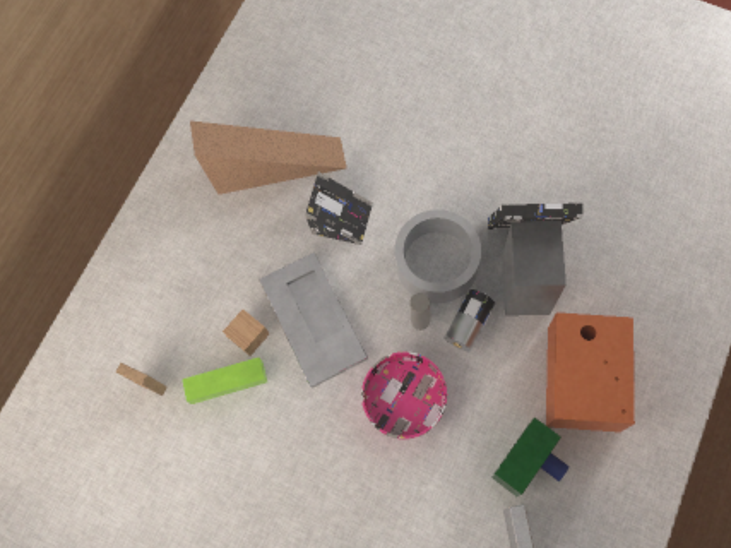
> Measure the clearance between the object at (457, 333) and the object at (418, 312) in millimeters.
23
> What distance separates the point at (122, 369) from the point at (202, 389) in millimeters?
89
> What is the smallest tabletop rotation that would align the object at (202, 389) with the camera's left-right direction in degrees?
15
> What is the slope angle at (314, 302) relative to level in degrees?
0
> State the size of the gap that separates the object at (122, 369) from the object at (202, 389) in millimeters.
22
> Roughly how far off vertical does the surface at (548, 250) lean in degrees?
90
